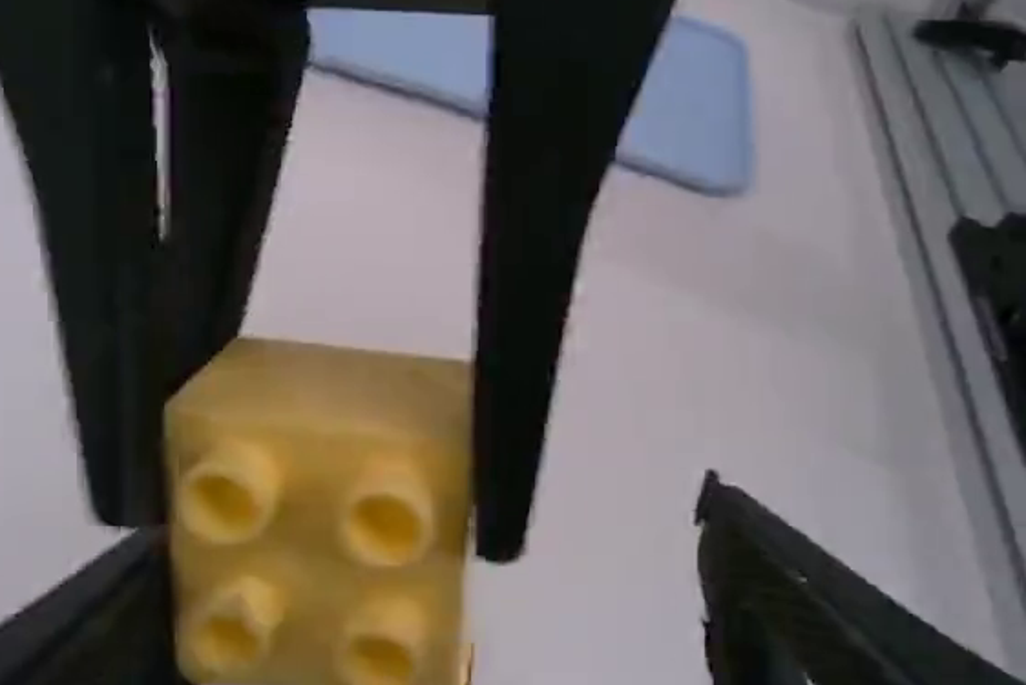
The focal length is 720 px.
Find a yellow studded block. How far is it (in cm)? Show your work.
Location: (318, 459)
Endpoints: (171, 516), (465, 524)
Size in pixels = sqrt((465 - 171)**2 + (524 - 516)**2) = 294 px
True size ~ 3.0 cm
Distance from the camera = focal length * true size / size in pixels = 720 * 3.0 / 294 = 7.3 cm
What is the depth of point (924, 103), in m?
0.638
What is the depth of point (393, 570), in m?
0.073
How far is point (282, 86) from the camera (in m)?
0.104
